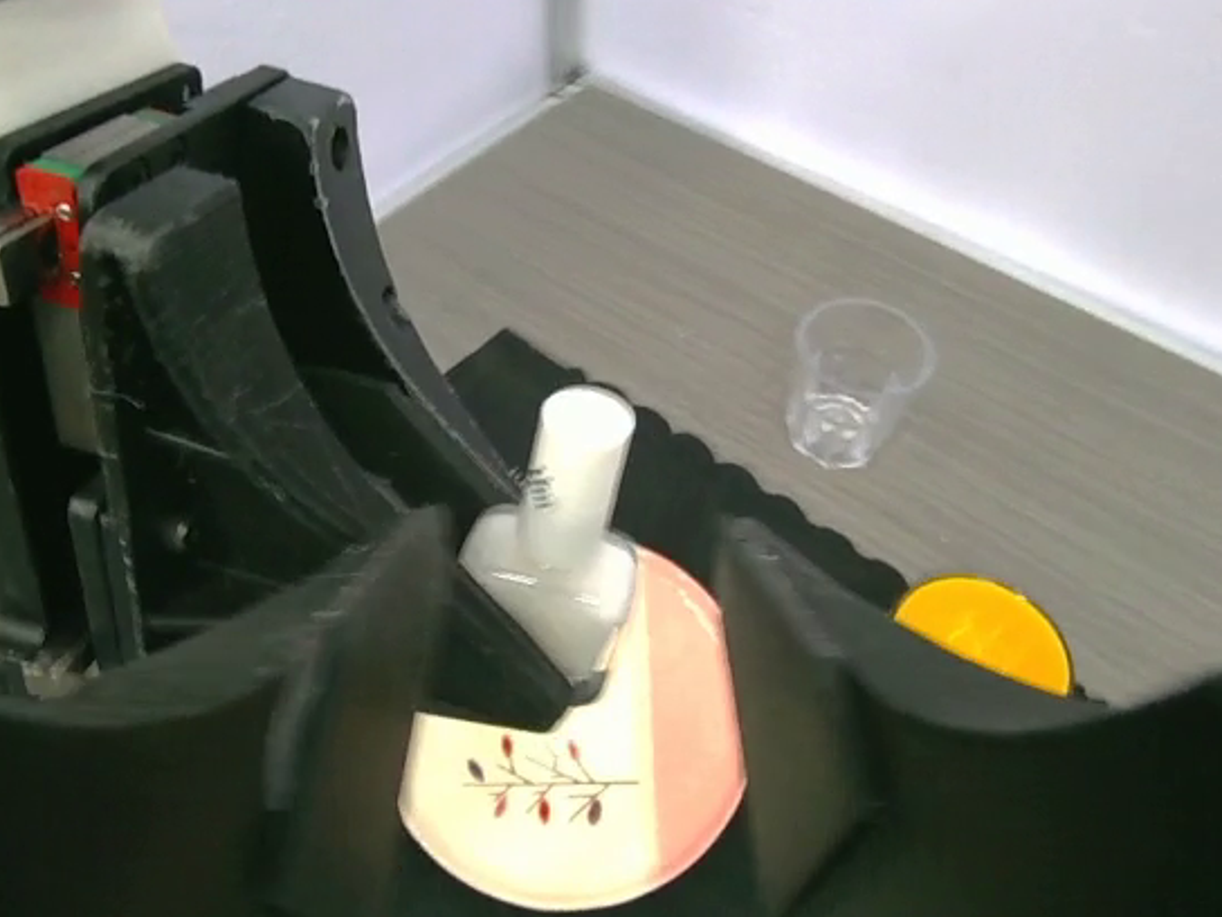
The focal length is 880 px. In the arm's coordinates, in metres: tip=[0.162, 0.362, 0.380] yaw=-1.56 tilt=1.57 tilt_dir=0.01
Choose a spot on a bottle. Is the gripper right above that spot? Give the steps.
Bottle: at (549, 558)
Spot straight below the gripper: (570, 566)
Error right in the picture ≈ -0.004 m
Error up in the picture ≈ 0.002 m
Picture right, in the arm's axes = (cos(yaw), sin(yaw)) = (cos(-1.56), sin(-1.56)) = (0.011, -1.000)
Picture up, in the arm's axes = (-sin(yaw), cos(yaw)) = (1.000, 0.011)
Move = error right · picture right + error up · picture up = -0.004 · (0.011, -1.000) + 0.002 · (1.000, 0.011) = (0.002, 0.004) m
Target = tip + move = (0.162, 0.362) + (0.002, 0.004) = (0.164, 0.366) m
Distance to move = √(0.002² + 0.004²) = 0.004 m
Lined up (within 0.02 m)? 0.004 < 0.02, so yes
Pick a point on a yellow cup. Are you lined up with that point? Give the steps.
Yellow cup: at (978, 619)
Spot straight below the gripper: (570, 566)
Error right in the picture ≈ 0.205 m
Error up in the picture ≈ 0.142 m (as if seen from straight overhead; perspective puts the point's pixel below the landing spot)
Picture right, in the arm's axes = (cos(yaw), sin(yaw)) = (cos(-1.56), sin(-1.56)) = (0.011, -1.000)
Picture up, in the arm's axes = (-sin(yaw), cos(yaw)) = (1.000, 0.011)
Move = error right · picture right + error up · picture up = 0.205 · (0.011, -1.000) + 0.142 · (1.000, 0.011) = (0.144, -0.203) m
Target = tip + move = (0.162, 0.362) + (0.144, -0.203) = (0.306, 0.159) m
Distance to move = √(0.144² + (-0.203)²) = 0.249 m
Lined up (within 0.02 m)? 0.249 ≥ 0.02, so no
